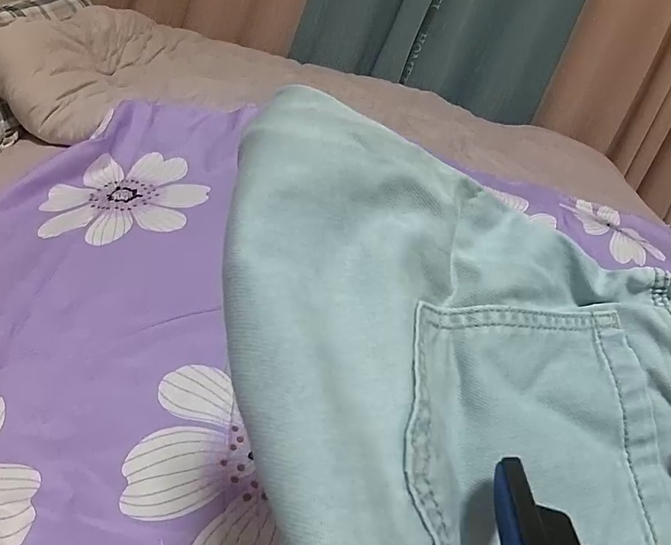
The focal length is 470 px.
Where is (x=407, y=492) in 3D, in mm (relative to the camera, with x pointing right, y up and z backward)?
(14, -46, -89)

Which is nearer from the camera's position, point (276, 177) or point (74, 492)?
point (276, 177)

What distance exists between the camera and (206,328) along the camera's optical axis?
0.421m

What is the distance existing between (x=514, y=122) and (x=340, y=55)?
0.589 m

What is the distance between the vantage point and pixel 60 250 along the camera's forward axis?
46.9 cm

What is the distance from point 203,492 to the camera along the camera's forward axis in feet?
0.911

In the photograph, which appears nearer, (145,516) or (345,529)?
(345,529)

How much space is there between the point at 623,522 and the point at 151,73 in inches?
43.97

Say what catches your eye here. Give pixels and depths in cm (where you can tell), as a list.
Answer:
- purple flowered bedspread (49,329): 37.0 cm
- bed (308,78)
- pants (445,329): 13.0 cm
- back pocket (514,405): 12.8 cm

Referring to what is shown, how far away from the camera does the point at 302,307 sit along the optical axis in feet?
0.333

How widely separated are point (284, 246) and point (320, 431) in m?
0.044

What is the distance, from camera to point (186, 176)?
67.8cm

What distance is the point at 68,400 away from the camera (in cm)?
31.4

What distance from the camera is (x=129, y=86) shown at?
80.5cm

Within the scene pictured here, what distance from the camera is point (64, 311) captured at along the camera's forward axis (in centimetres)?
39.4

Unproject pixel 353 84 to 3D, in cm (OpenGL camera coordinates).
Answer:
(2.6, 50.4, -118.7)

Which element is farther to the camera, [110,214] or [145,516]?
[110,214]

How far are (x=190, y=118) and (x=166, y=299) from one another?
0.391m
